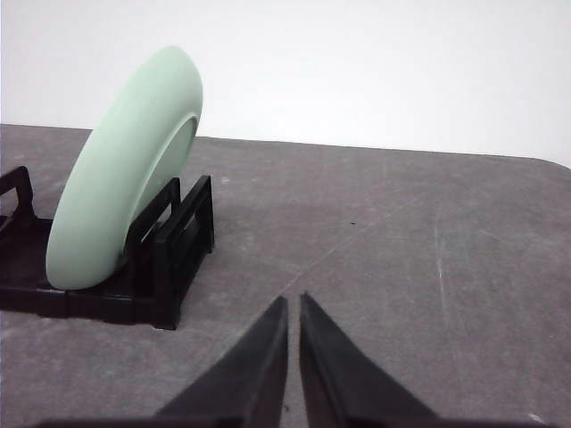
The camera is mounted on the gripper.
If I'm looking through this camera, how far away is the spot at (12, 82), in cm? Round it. 70
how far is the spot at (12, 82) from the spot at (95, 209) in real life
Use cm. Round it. 64
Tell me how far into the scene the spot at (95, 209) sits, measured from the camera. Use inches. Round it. 9
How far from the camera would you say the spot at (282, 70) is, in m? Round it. 0.67
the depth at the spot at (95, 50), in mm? 670
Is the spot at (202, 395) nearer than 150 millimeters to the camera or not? Yes
